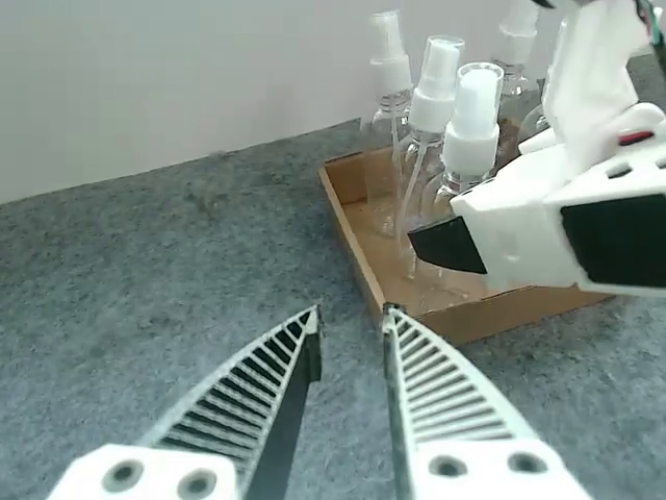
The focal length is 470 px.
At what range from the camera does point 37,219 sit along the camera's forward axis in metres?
0.418

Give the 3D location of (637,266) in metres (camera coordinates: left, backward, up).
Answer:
(-0.074, -0.114, -0.004)

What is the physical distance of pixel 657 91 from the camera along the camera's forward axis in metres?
0.431

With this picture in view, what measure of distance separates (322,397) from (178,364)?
0.305ft

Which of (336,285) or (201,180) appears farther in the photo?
(201,180)

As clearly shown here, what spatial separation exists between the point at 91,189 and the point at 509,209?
16.22 inches

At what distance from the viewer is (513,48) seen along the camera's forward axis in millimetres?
273

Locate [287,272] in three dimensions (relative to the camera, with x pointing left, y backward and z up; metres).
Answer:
(0.031, -0.329, -0.017)

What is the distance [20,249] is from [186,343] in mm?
200

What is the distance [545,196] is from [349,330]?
175 mm

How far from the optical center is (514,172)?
158 mm

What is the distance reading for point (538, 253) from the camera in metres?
0.141

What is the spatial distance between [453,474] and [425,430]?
0.011 meters

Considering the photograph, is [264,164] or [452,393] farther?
[264,164]

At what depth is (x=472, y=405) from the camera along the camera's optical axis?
90 millimetres

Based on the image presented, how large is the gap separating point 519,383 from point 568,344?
3.9 centimetres

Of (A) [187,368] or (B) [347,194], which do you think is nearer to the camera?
(A) [187,368]

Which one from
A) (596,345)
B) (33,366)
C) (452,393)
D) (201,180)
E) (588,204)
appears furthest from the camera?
(201,180)

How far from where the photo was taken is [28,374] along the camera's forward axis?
0.297 m

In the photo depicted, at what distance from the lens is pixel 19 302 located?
34.4 centimetres

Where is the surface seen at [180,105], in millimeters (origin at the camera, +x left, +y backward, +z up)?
(134, -419, 126)

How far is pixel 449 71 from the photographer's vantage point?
229 millimetres

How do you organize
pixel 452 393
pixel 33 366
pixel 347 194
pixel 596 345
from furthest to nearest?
pixel 347 194 > pixel 33 366 > pixel 596 345 > pixel 452 393
